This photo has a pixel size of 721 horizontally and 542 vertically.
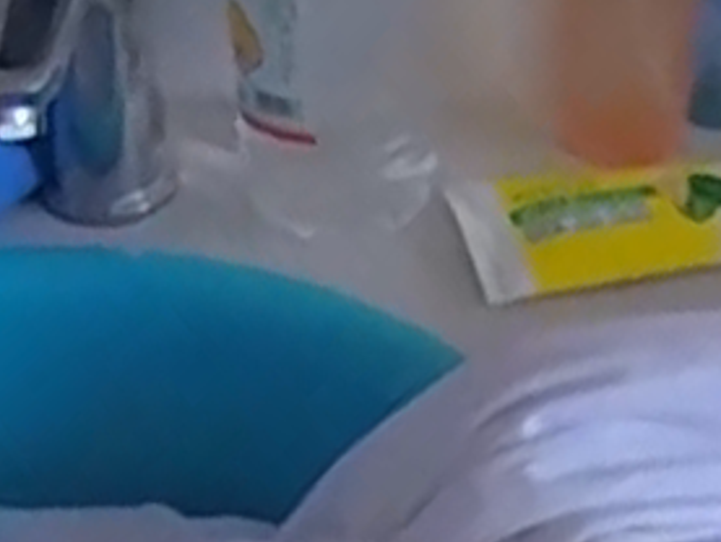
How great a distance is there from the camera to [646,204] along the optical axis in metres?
0.576

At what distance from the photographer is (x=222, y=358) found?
585mm

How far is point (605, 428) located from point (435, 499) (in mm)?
47

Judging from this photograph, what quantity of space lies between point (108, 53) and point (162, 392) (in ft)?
0.389

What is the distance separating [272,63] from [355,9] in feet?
0.196

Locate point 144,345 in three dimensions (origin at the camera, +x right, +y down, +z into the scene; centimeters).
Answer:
(-7.2, 2.5, 58.0)

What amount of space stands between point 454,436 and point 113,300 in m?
0.144

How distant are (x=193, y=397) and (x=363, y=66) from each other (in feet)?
0.420

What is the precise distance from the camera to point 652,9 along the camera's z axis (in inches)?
23.36

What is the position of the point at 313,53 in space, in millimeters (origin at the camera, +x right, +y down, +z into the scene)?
(-16, -75, 597)

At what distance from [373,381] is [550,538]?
14.1 centimetres

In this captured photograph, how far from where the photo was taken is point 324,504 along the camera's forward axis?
511 millimetres

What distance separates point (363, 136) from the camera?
2.024 feet

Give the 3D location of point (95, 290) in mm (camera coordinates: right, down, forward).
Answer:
(-87, 7, 567)

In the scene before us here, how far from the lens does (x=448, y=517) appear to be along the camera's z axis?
462 mm

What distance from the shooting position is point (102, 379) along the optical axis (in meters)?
0.583

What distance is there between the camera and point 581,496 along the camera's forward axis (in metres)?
0.455

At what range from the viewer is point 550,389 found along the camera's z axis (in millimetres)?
473

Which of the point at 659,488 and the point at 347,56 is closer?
the point at 659,488
